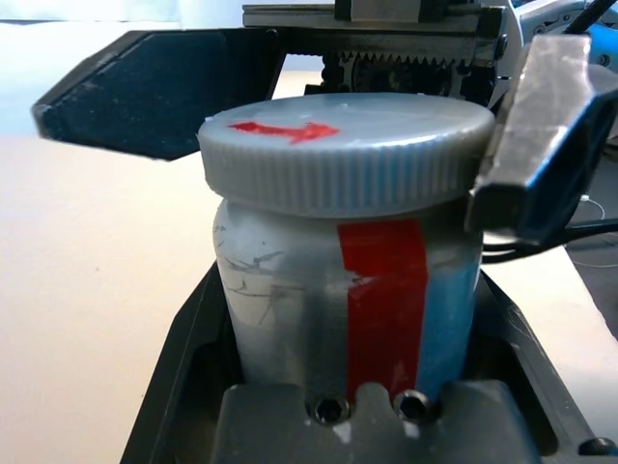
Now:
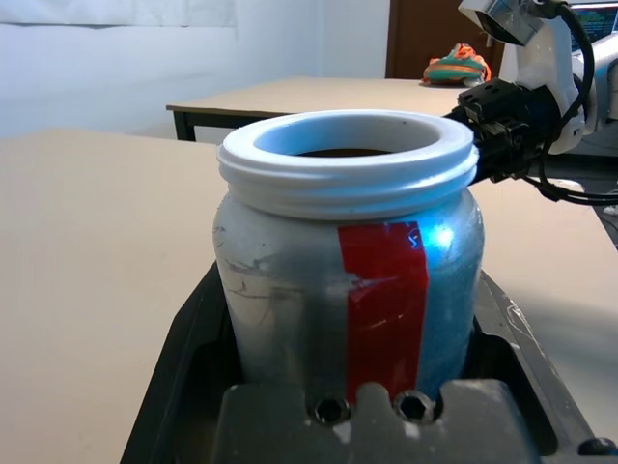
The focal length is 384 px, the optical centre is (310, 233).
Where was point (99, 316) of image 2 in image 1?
[17, 342]
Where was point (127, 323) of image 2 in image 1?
[49, 347]
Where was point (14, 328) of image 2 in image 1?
out of view
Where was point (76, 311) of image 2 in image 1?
out of view
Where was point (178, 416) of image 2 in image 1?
on the gripper
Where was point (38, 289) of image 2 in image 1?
out of view
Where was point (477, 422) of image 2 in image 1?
on the gripper
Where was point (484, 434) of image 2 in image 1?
on the gripper
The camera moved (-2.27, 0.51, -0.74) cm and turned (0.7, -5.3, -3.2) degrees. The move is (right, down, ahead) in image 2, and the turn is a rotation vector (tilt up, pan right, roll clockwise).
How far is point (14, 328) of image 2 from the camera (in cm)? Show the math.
In image 1: out of view, so can't triangulate
Depth ~ 26.7 cm
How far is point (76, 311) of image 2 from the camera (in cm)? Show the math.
In image 1: out of view, so can't triangulate
Depth ~ 28.7 cm
